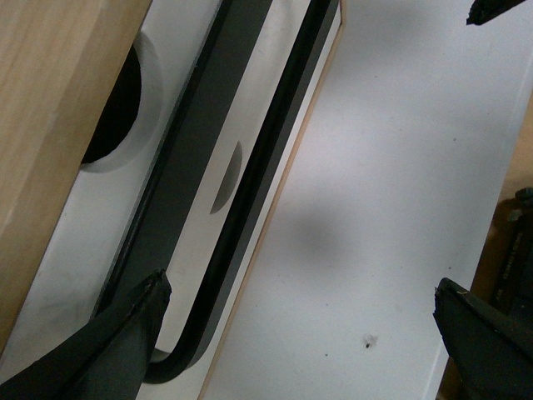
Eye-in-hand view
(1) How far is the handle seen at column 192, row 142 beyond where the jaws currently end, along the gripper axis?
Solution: 3.5 centimeters
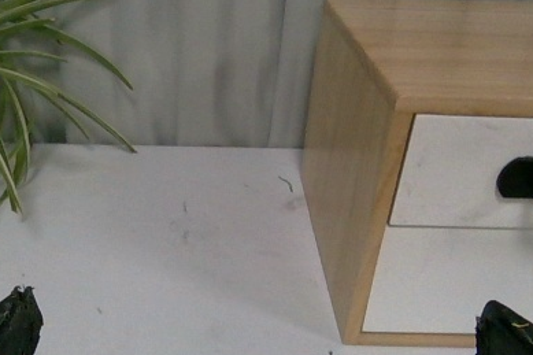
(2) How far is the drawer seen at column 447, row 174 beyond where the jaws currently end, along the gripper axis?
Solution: 22.0 centimeters
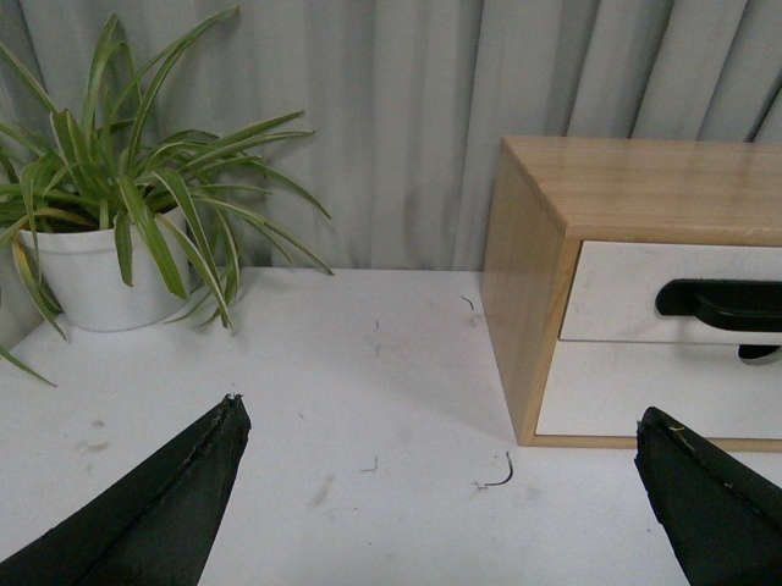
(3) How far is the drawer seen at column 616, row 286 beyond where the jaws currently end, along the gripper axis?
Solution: 22.0 centimeters
